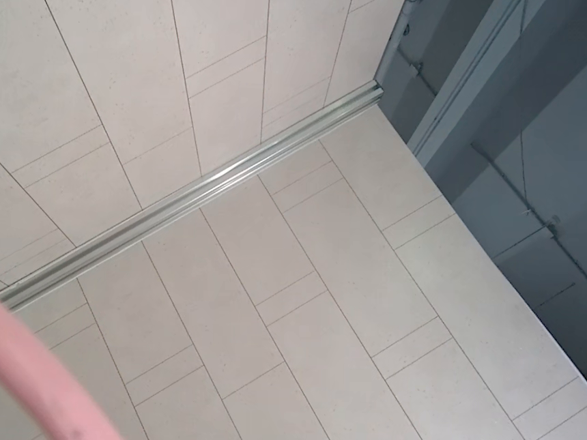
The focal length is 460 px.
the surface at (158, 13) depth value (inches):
19
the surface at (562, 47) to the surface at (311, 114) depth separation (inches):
79
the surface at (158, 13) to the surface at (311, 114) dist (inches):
17
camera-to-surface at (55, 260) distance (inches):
29
